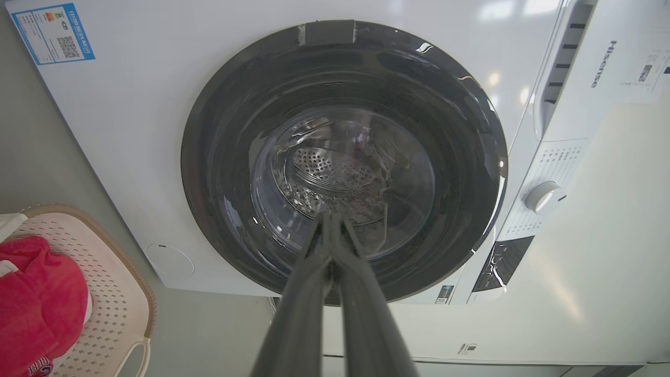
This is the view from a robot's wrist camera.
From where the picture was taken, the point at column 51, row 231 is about 31 cm away.
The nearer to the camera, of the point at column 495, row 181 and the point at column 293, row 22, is the point at column 293, row 22.
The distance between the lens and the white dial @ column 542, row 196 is 35 cm.
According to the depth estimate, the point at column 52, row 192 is 38 cm from the camera.
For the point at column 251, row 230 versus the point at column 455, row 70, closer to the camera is the point at column 455, row 70.
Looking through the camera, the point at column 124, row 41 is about 30 cm away.
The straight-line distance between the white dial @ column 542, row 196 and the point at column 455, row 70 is 23 cm.
